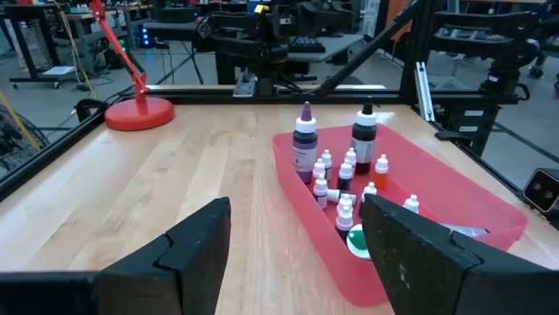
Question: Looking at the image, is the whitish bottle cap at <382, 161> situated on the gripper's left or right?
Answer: I'm going with right.

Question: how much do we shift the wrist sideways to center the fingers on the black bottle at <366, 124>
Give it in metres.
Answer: I'd say 0.135 m right.

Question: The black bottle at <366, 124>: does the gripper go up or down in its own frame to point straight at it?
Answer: In the end effector's frame, pointing straight at the black bottle at <366, 124> requires the gripper to move down.

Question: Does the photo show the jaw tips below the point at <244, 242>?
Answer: No.

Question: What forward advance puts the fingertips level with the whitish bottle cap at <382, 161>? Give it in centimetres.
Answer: Close to 30.0 cm.

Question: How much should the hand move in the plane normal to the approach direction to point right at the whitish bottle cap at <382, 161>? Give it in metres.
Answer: It's 0.153 m right and 0.104 m down in the gripper's frame.

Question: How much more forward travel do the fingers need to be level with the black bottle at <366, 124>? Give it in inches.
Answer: Still 13.1 in.

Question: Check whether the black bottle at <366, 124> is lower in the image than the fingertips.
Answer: No.

